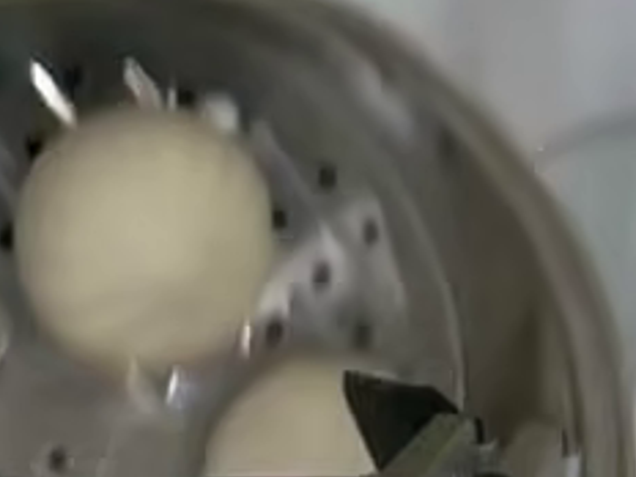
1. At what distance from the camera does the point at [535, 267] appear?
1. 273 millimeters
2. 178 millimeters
1. 273 millimeters
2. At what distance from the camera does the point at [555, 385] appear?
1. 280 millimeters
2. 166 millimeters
1. 280 millimeters
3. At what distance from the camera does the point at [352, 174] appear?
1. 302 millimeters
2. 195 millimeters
1. 302 millimeters
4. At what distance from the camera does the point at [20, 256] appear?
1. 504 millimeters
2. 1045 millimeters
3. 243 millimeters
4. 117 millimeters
3. 243 millimeters
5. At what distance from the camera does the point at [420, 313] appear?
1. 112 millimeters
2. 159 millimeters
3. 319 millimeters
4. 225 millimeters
3. 319 millimeters
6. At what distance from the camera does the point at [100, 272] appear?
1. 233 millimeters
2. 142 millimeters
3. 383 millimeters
1. 233 millimeters
